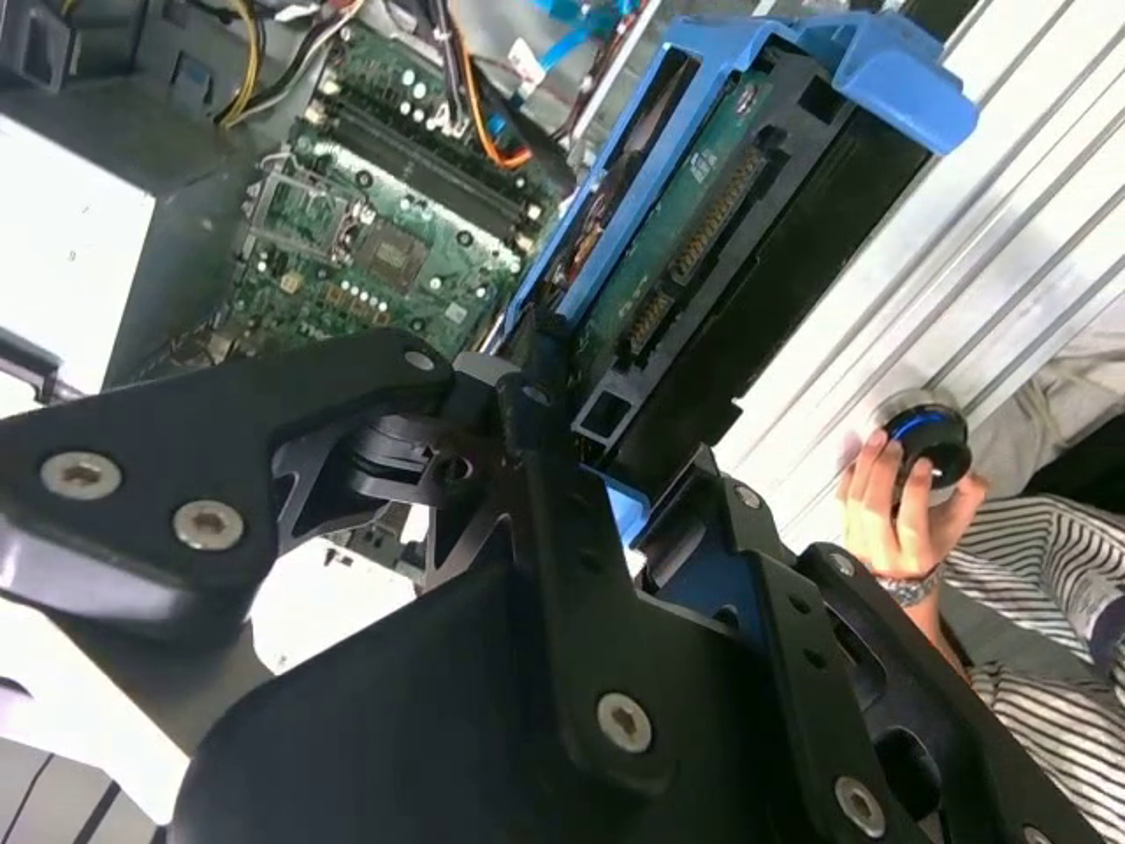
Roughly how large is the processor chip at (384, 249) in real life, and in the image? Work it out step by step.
Real size ≈ 4.2 cm
Edges: (364, 237), (418, 269)
Size in the image = √((418 − 364)² + (269 − 237)²) = 63 px
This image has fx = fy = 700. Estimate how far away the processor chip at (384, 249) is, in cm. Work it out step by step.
Depth = focal length × real size ÷ size in the image = 700 × 4.2 ÷ 63 = 46.7 cm
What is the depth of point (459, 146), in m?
0.43
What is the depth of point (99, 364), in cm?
37.4
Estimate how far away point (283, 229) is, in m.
0.47
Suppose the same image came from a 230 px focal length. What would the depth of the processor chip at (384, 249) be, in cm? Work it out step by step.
Depth = focal length × real size ÷ size in the image = 230 × 4.2 ÷ 63 = 15.3 cm
